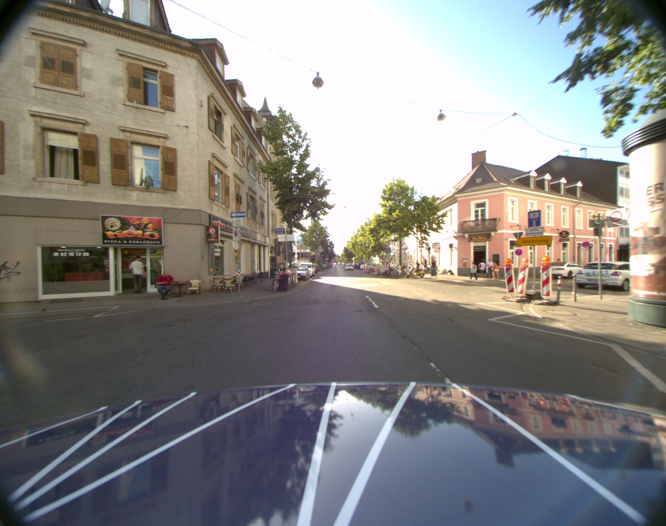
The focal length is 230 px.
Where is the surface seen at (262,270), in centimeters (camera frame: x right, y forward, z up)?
(-682, 2228, -48)

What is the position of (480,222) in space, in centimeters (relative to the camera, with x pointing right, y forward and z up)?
(1379, 2210, 411)

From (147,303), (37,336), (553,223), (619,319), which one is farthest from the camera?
(553,223)

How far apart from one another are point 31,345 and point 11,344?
621mm

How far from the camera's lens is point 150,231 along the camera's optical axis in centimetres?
1074

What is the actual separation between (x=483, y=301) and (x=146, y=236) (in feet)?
49.4

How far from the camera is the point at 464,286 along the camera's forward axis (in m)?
16.0

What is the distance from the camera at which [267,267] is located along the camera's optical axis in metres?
23.7

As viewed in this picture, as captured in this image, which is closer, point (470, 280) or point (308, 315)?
point (308, 315)

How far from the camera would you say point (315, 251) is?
4647cm

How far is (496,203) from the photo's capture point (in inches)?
865

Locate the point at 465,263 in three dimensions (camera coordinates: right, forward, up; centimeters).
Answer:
(1318, 2352, 20)

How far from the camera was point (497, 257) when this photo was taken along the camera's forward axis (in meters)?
22.0

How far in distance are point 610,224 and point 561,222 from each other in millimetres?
22730

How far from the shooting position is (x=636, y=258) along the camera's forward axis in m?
5.41

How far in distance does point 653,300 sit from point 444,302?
5.15 m

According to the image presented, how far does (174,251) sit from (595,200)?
47.6 meters

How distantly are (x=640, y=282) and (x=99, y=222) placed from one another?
17855 millimetres

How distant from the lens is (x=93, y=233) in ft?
33.2

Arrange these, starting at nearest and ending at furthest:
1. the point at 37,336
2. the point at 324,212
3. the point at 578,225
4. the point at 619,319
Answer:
the point at 37,336, the point at 619,319, the point at 324,212, the point at 578,225

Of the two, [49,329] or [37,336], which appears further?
[49,329]

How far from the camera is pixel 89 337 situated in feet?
19.0

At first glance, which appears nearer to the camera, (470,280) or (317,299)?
(317,299)
